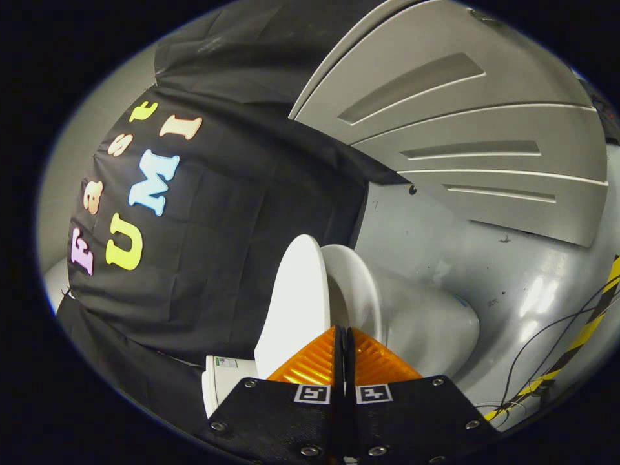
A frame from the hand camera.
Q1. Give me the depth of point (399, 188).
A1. 31.4 in

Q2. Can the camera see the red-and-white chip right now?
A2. no

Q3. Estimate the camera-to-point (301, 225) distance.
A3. 41.0 in

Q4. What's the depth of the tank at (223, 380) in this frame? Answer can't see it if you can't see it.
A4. 13.8 in

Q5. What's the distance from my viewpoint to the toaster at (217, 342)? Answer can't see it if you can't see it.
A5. can't see it

